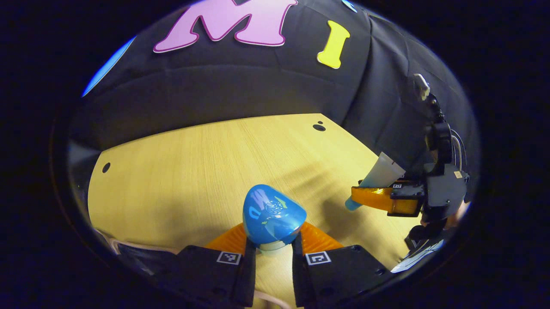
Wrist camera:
1. How far from the camera would you say the wooden tabletop at (193, 171) is? A rough figure will do. Tell me briefly.
It's 29 cm away.
2. Let me check the distance from the spot at (184, 73) to the tube at (377, 178). A rough figure will do. Tell me briefly.
My estimate is 50 cm.
3. How far is the wooden tabletop at (193, 171) to the spot at (375, 237)? A rough figure will do. Tell me briefly.
Approximately 46 cm.
